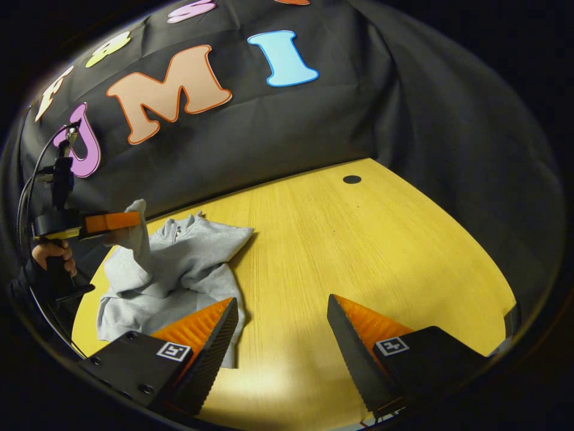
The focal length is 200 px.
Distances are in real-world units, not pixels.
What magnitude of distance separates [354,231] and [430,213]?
0.201m

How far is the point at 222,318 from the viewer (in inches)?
4.15

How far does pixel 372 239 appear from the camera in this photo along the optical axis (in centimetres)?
35.1

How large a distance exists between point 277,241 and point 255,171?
1.133 ft

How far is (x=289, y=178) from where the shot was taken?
2.253 feet

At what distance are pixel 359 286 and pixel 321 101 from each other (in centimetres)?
61.5

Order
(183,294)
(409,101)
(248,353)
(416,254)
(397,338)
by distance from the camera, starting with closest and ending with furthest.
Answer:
1. (397,338)
2. (248,353)
3. (416,254)
4. (183,294)
5. (409,101)

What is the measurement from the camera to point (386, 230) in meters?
0.359

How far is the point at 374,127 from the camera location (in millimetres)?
608

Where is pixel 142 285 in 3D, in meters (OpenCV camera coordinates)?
(-0.330, 0.181, 0.320)

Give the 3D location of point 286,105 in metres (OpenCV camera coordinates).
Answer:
(0.001, -0.404, 0.529)

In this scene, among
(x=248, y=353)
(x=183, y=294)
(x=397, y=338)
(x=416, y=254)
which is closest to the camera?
(x=397, y=338)

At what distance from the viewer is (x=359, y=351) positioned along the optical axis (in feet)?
0.226

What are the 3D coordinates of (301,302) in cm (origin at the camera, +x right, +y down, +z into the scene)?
(2.4, 15.8, 27.9)

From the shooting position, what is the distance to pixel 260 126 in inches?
22.00

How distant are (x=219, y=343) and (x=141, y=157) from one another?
0.710m

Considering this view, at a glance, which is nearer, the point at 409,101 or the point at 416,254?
the point at 416,254

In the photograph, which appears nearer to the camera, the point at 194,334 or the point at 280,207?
the point at 194,334

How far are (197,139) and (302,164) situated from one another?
0.381 metres

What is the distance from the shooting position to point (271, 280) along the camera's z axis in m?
0.332

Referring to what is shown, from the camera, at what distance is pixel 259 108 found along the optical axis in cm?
52.4

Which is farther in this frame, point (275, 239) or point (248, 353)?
point (275, 239)

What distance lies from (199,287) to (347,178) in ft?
1.748
